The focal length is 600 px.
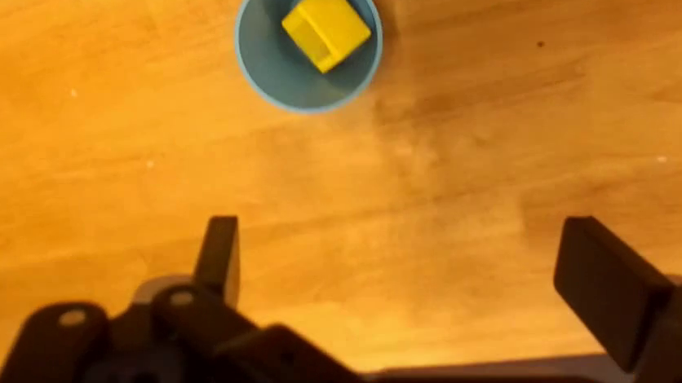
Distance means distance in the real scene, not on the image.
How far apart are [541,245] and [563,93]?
0.116 metres

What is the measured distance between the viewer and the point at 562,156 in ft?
1.406

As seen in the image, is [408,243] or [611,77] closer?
[611,77]

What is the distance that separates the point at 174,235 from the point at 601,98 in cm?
34.4

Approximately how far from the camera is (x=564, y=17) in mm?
392

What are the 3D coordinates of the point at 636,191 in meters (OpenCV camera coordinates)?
(0.204, 0.000, 0.432)

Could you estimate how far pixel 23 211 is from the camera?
1.712 feet

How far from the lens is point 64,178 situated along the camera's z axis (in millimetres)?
500

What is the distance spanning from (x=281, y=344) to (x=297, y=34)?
32.1cm

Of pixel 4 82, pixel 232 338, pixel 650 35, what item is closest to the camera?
pixel 232 338

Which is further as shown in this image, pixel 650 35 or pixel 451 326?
pixel 451 326

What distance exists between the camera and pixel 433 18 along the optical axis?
0.403m

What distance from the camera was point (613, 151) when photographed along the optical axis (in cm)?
42.3

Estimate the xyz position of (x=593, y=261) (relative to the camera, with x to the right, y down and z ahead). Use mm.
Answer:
(60, 17, 148)

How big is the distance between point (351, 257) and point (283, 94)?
6.59 inches

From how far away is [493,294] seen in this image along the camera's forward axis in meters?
0.482

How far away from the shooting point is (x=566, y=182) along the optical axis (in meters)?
0.436

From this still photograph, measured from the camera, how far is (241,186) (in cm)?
47.7

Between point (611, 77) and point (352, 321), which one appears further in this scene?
point (352, 321)

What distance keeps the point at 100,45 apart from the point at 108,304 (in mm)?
248

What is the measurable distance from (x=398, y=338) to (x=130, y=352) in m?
0.426

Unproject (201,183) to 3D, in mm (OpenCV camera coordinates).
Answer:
(-115, -6, 483)

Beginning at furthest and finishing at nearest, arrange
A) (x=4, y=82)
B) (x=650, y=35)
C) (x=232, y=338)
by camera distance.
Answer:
(x=4, y=82), (x=650, y=35), (x=232, y=338)
